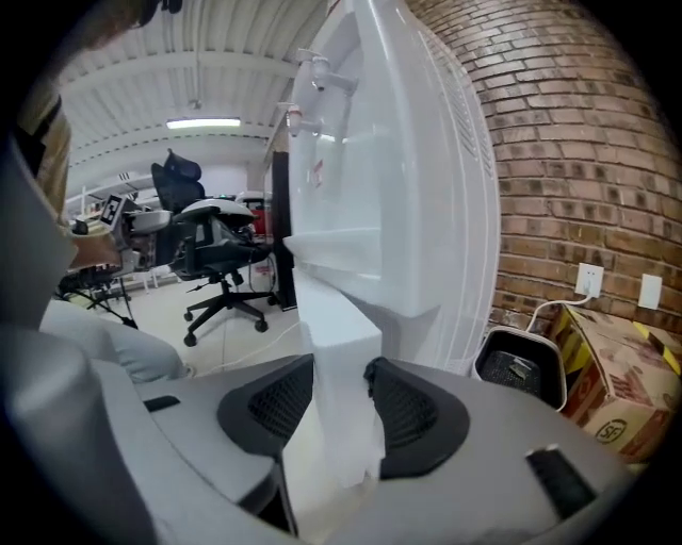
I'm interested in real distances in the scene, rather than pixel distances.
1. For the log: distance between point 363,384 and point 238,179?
458.2 cm
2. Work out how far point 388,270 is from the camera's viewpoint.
Roughly 11.0 cm from the viewpoint.
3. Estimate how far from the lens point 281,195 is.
Around 90.8 cm.
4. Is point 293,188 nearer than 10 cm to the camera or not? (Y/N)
N
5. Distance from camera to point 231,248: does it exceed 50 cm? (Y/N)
Y
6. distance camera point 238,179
Maybe 309.0 cm.
